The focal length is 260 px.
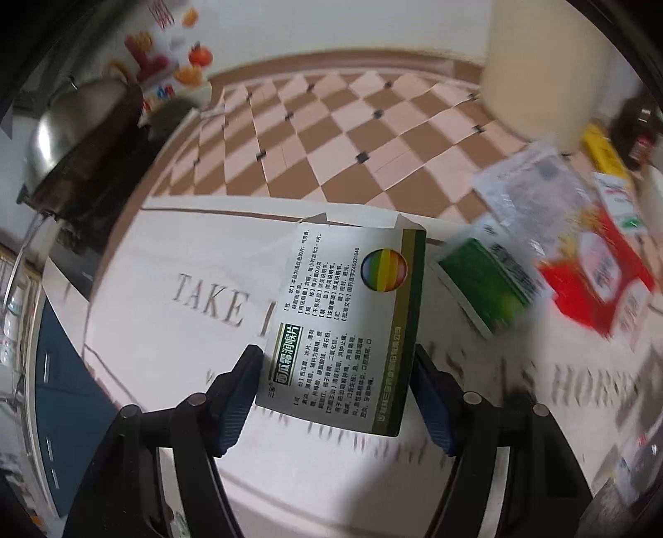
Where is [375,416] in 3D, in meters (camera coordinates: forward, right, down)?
(0.088, 0.017, 0.054)

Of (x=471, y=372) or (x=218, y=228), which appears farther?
(x=218, y=228)

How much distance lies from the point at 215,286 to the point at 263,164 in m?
0.15

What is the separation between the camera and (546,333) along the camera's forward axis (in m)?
0.13

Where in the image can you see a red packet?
(596,268)

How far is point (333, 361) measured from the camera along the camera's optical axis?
0.10 metres

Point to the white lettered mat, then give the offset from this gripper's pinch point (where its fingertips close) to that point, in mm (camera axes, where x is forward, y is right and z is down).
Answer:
(186, 339), offset (67, -131, 20)

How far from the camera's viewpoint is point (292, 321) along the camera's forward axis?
0.11 meters

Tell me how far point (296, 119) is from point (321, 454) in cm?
36.0

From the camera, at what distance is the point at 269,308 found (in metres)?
0.19

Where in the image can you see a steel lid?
(78, 137)

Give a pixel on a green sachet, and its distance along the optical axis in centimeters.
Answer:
[488,285], 15.6 centimeters

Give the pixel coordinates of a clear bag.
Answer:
(535, 186)

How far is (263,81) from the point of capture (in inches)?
14.47

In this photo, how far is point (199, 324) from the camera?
0.20 m

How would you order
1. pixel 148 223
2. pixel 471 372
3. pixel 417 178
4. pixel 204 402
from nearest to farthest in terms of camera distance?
pixel 204 402 → pixel 471 372 → pixel 417 178 → pixel 148 223

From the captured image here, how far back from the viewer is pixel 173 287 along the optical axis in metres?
0.22

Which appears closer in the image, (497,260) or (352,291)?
(352,291)

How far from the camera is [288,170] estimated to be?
0.799ft

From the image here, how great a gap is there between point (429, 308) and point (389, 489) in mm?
130

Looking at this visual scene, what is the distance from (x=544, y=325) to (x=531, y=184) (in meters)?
0.14

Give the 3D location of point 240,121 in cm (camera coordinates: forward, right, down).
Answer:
(32.0, -14.2, -24.6)
